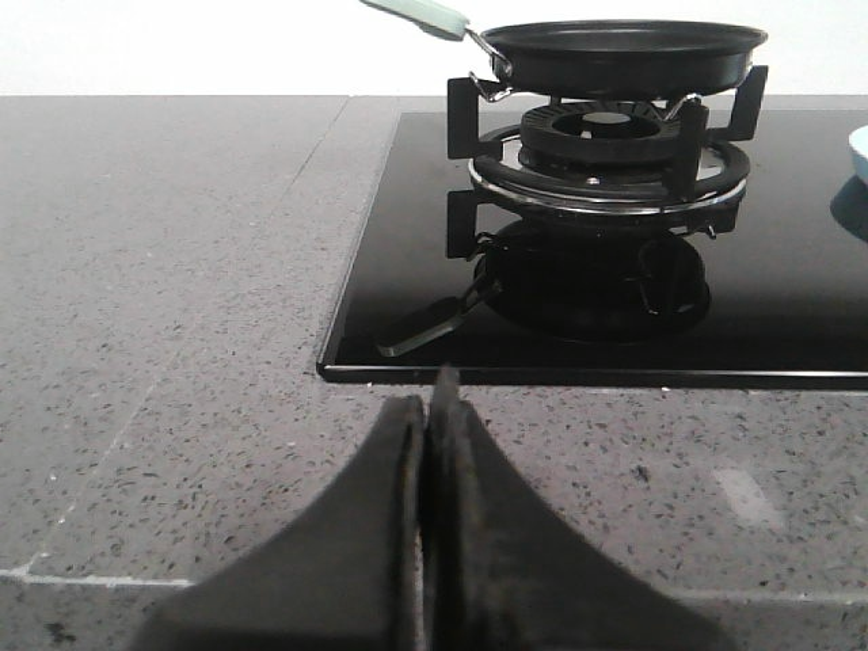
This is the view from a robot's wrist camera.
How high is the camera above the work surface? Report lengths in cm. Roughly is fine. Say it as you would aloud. Fourteen centimetres.
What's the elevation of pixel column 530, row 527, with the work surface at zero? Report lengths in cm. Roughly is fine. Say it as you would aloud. Eight centimetres.
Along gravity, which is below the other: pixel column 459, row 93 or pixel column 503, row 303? Pixel column 503, row 303.
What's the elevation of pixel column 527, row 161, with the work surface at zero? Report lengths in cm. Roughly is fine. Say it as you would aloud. Two centimetres.
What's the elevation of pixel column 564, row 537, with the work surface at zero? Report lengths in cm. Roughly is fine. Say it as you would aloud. Eight centimetres.
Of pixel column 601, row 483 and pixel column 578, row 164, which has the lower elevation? Pixel column 601, row 483.
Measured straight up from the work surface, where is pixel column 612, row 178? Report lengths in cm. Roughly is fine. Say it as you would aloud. Two centimetres.
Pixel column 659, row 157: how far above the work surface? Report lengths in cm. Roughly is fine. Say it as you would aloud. Three centimetres.
